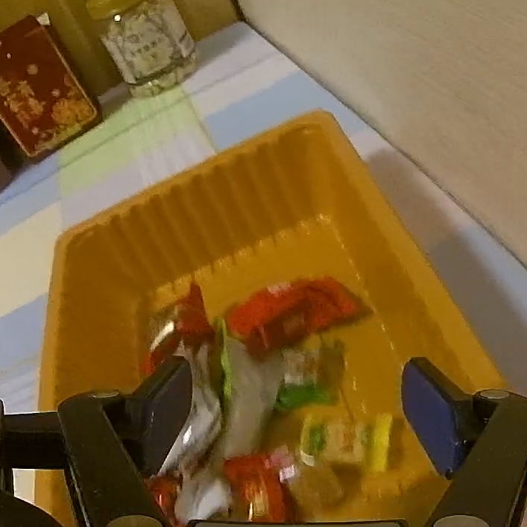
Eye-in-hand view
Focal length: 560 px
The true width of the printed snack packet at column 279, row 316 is 0.03 metres.
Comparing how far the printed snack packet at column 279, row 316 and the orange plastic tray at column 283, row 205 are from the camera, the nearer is the printed snack packet.
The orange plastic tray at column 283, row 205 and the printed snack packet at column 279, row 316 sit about 0.10 metres from each other.
